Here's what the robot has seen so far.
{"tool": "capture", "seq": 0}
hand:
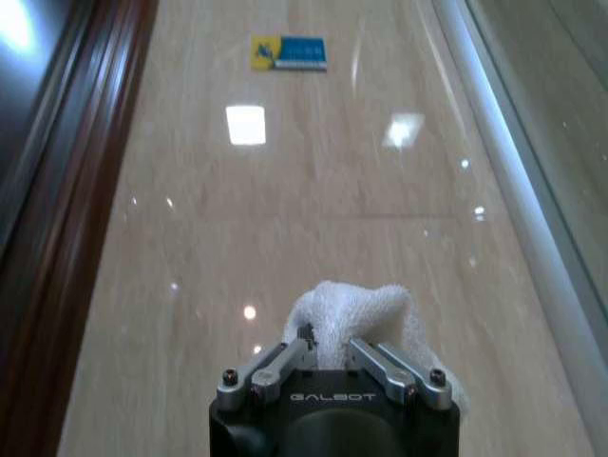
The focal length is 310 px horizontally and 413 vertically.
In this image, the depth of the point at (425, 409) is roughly 12.4 centimetres.
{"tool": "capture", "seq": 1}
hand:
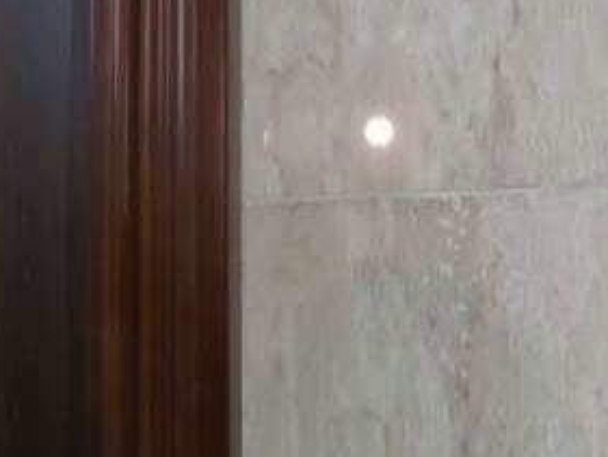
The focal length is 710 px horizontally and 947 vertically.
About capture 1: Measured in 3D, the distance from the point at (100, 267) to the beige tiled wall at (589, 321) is 19.4 centimetres.
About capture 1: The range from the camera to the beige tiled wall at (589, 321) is 26.3 centimetres.
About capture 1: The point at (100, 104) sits 29.9 centimetres from the camera.
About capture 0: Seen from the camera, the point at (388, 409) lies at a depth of 12.3 centimetres.
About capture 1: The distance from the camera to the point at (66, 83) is 42.1 centimetres.
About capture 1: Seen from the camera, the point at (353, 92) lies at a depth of 29.3 centimetres.
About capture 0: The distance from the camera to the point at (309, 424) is 11.3 centimetres.
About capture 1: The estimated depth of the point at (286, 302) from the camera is 28.4 centimetres.
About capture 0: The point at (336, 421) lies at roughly 11.3 centimetres from the camera.
